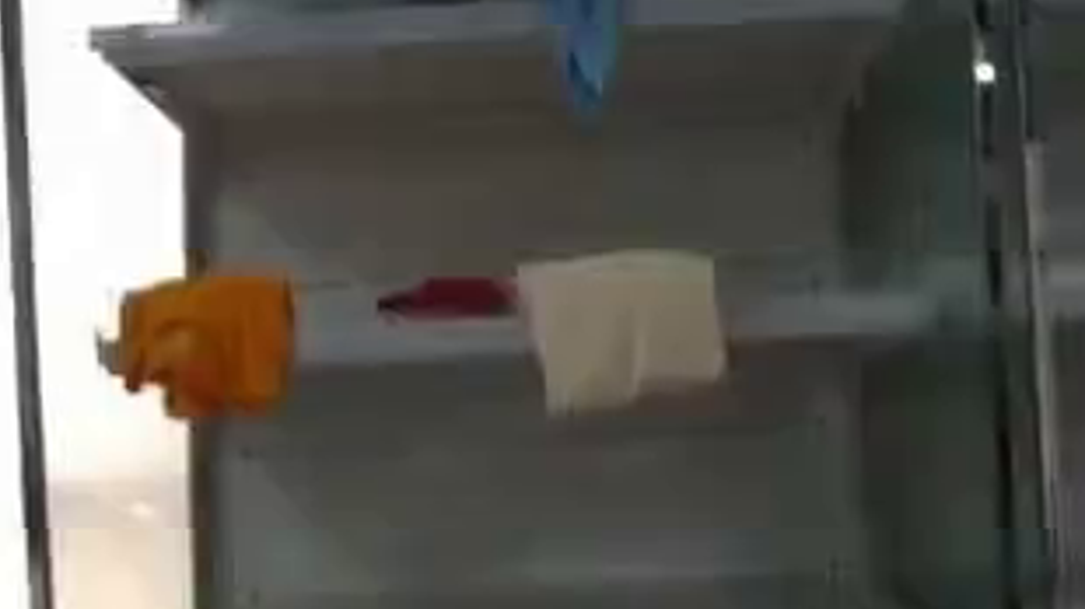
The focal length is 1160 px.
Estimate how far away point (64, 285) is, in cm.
120.2
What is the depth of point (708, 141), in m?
1.593
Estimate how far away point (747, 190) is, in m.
1.591
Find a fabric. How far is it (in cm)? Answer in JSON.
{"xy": [621, 309], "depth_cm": 120.4}
